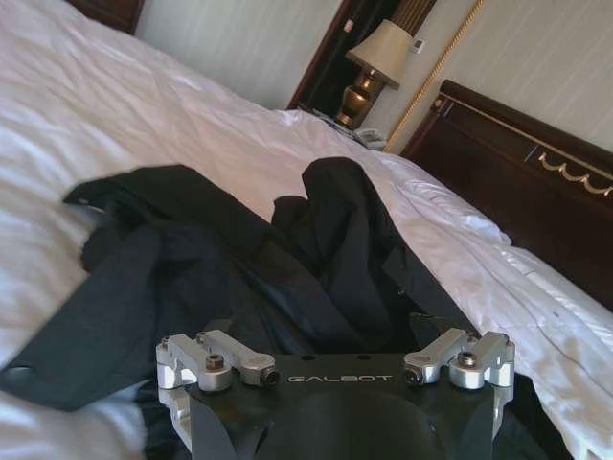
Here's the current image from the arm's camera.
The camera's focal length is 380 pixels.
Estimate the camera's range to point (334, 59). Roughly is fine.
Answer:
366 centimetres
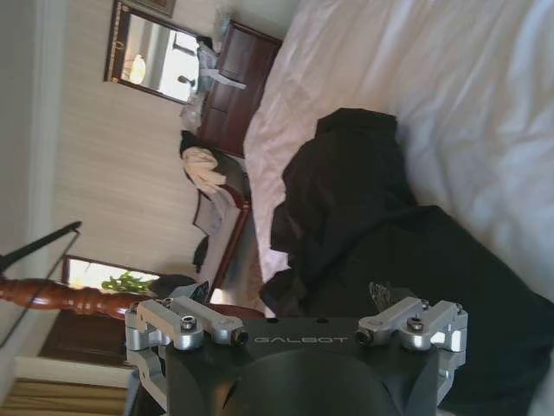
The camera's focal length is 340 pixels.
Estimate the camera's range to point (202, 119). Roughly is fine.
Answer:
327 centimetres
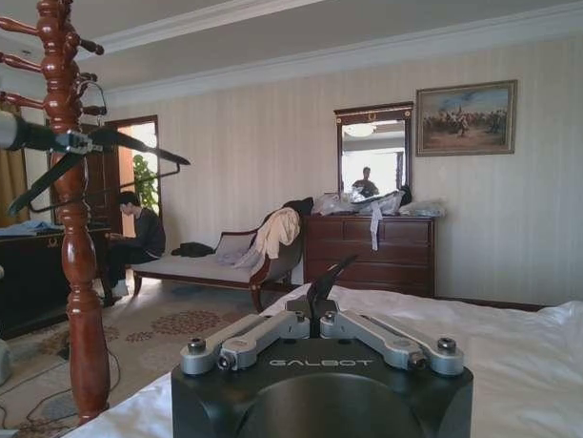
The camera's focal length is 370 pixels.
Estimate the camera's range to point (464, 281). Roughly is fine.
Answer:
343 centimetres
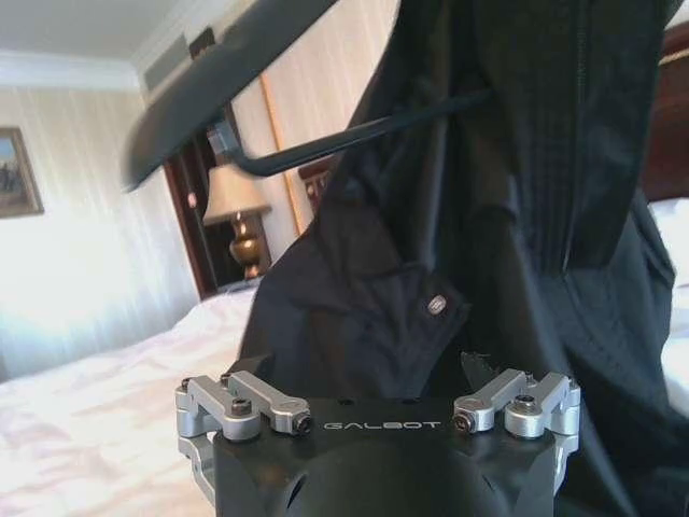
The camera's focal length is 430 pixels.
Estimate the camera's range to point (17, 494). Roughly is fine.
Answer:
59 centimetres
